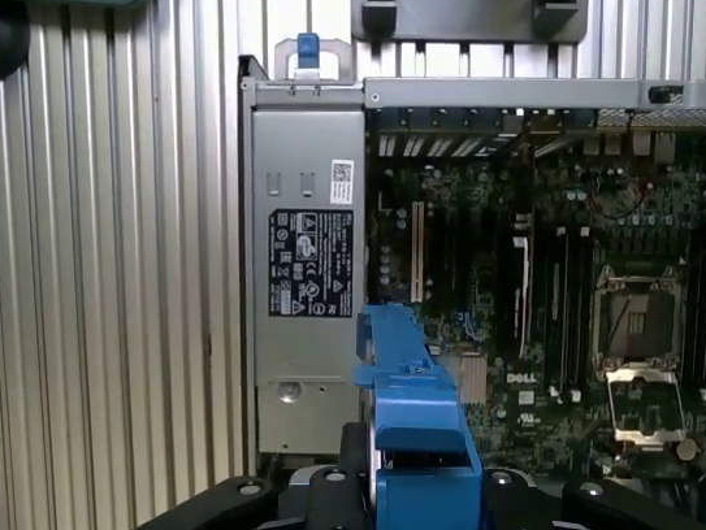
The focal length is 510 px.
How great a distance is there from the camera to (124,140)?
1.553 feet

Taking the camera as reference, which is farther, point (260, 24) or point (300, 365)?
point (260, 24)

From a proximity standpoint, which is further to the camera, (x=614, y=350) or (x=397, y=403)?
(x=614, y=350)

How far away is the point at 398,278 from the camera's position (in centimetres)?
44.4

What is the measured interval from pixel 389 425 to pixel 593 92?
264mm

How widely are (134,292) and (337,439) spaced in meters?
0.27

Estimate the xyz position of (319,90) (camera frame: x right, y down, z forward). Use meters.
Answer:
(-0.019, -0.100, 0.297)

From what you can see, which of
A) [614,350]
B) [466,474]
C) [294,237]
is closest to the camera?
[466,474]

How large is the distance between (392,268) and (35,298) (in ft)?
1.11

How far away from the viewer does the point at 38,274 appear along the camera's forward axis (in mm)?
487

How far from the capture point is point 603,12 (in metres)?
0.45

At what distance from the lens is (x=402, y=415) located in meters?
0.10

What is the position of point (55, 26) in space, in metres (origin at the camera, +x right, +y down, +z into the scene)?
(-0.271, -0.217, 0.473)

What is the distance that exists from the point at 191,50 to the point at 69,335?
289 mm

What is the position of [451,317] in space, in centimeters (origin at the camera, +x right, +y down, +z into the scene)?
(8.7, 4.7, 44.6)

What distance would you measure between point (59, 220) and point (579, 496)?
1.657 feet

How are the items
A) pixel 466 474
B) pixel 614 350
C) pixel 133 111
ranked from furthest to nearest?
pixel 133 111, pixel 614 350, pixel 466 474

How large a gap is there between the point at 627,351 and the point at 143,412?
45.0cm

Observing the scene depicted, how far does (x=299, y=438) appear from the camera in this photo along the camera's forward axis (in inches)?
12.24

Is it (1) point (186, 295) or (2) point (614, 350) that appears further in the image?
(1) point (186, 295)

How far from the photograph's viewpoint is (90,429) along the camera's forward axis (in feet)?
1.59

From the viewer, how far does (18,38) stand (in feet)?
1.55

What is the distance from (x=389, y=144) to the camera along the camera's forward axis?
386mm
